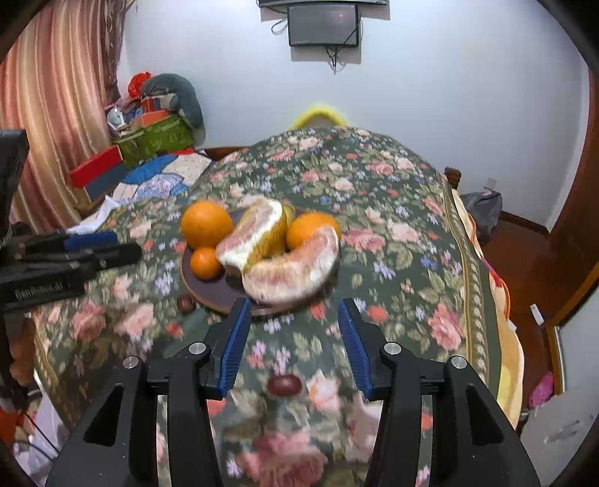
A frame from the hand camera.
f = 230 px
> Guess how far the surface at (x=206, y=142) is from the lens.
A. 1.570 m
B. 0.763 m
C. 1.094 m
A. 1.570 m
> how far away is the surface at (x=273, y=81) from the camera in this shot
A. 1.782 m
B. 0.762 m
C. 2.724 m
D. 1.165 m
D. 1.165 m
> Judge whether the surface at (x=261, y=291) lies more than 0.1 m away from the camera.
A. Yes
B. No
A. Yes
